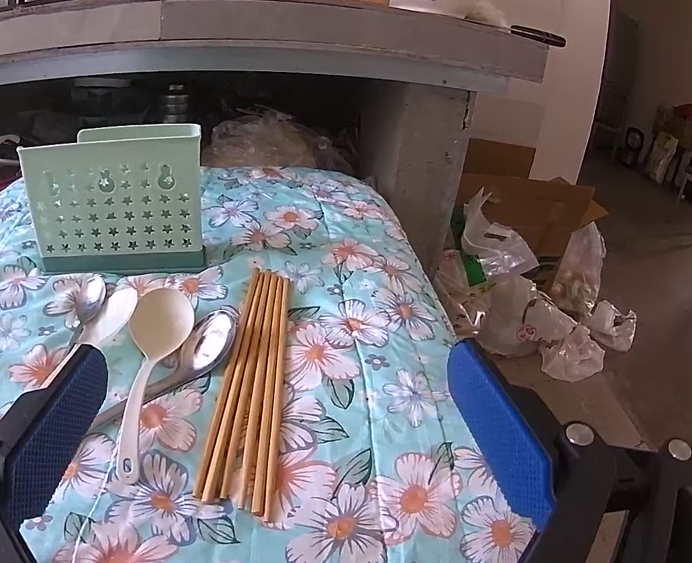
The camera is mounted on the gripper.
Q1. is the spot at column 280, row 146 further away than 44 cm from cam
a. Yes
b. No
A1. a. Yes

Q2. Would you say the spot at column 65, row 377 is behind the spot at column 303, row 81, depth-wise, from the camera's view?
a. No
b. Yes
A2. a. No

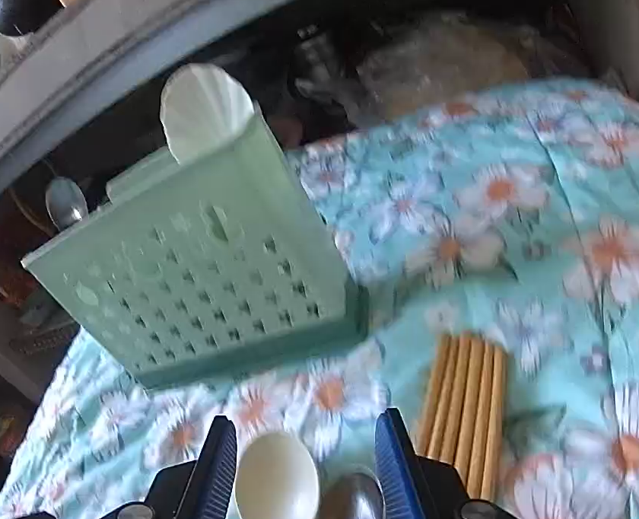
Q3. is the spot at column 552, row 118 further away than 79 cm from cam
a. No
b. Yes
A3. a. No

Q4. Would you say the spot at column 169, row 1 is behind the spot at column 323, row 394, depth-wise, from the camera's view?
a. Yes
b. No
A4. a. Yes

